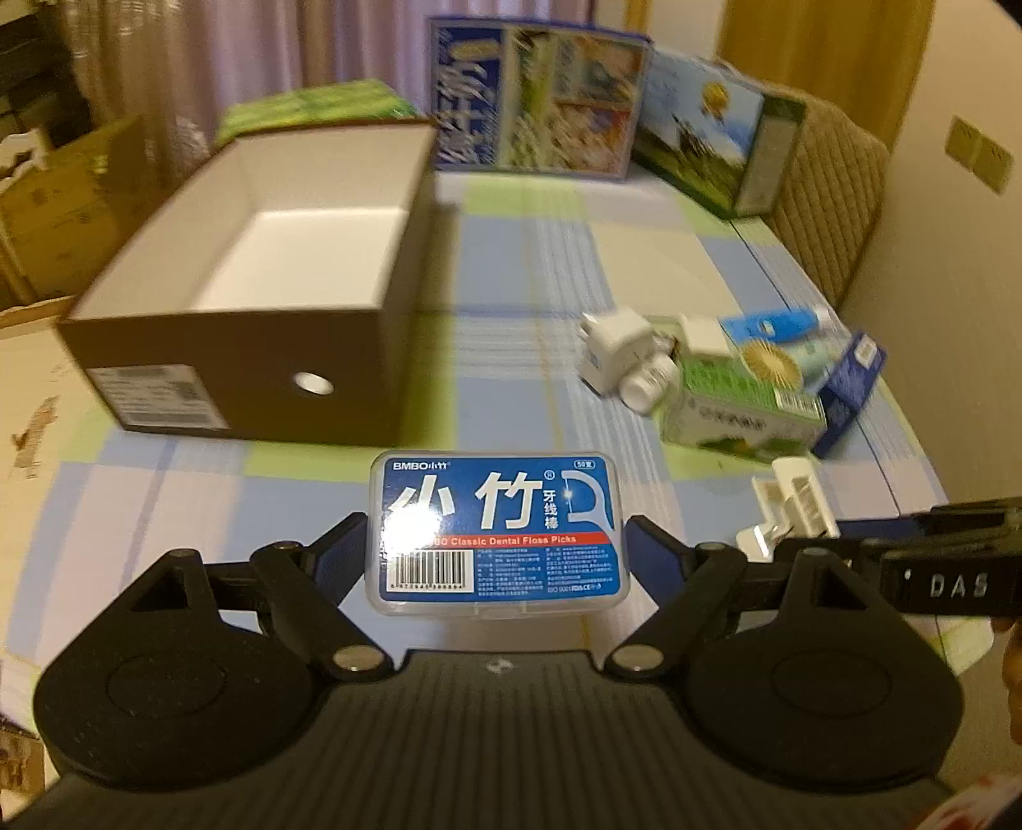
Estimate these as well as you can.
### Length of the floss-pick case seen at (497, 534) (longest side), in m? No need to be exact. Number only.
0.08

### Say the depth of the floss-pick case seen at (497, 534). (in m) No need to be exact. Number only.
0.14

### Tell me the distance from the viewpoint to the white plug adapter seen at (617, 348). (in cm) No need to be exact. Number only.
32

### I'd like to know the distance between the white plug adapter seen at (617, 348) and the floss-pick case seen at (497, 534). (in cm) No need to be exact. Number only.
22

